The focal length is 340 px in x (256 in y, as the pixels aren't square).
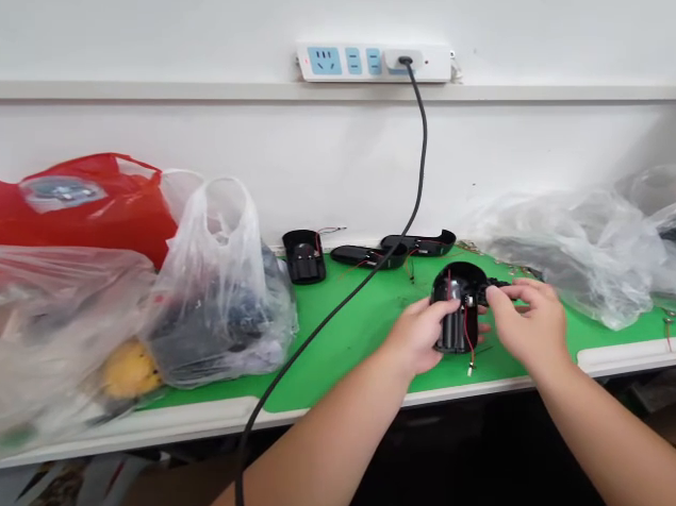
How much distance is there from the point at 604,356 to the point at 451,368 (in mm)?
191

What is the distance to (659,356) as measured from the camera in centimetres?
30.9

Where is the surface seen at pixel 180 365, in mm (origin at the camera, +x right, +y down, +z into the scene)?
(-146, 150, 400)

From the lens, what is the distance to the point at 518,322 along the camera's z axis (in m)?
0.29

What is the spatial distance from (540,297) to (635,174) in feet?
1.46

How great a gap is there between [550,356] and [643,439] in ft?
0.36

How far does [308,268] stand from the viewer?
603 mm

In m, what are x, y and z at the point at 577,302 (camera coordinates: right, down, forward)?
(0.334, 0.096, 0.400)

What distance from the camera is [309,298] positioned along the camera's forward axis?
1.897ft

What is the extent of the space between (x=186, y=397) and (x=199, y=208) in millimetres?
269

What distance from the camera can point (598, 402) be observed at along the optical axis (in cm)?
23.2

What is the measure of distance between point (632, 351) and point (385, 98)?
0.54 metres

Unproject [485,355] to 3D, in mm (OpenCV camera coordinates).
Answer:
(168, 162, 360)

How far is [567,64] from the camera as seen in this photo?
0.40m

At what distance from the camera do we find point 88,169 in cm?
57.5

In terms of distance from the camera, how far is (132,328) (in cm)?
41.8

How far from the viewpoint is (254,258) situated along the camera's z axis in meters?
0.40

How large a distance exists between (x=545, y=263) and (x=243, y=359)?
1.479 ft
